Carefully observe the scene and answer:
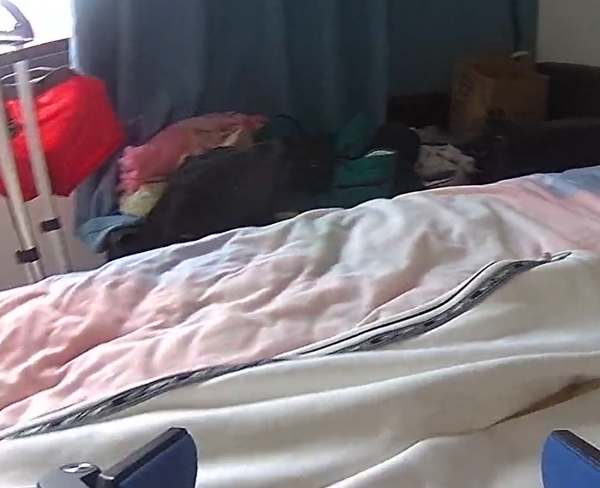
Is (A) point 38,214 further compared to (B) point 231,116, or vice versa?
(B) point 231,116

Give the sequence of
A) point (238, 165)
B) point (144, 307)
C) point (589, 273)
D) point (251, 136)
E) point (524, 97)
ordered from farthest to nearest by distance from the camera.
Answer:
point (524, 97) > point (251, 136) > point (238, 165) > point (144, 307) > point (589, 273)

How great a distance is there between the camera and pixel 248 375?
412mm

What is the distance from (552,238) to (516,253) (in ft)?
0.202

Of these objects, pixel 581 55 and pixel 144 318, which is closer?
pixel 144 318

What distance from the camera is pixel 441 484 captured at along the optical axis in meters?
0.315

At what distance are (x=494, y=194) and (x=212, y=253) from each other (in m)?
0.411

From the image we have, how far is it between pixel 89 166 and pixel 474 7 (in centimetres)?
142.3

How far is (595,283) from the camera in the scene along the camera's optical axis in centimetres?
50.5

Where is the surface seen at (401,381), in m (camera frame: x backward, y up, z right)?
(-0.377, -0.092, 0.068)

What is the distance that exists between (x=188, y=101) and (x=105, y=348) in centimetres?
120.7

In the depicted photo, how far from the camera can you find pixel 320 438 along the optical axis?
1.144ft

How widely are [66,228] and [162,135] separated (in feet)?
1.211

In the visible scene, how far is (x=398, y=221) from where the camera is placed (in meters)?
0.732

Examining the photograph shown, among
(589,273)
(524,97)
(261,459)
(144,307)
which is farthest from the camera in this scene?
(524,97)

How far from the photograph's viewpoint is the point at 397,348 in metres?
0.470

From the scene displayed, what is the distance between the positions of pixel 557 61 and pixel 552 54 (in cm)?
4.2

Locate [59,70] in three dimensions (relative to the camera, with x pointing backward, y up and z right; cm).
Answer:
(-126.3, 42.0, -58.5)

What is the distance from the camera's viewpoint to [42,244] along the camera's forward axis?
1328 millimetres

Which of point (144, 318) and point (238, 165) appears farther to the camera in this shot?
point (238, 165)

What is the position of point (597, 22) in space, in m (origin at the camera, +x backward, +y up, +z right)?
(-1.738, 0.809, 1.015)

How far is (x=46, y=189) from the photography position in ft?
4.231

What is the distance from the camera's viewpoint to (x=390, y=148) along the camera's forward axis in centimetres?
144.8
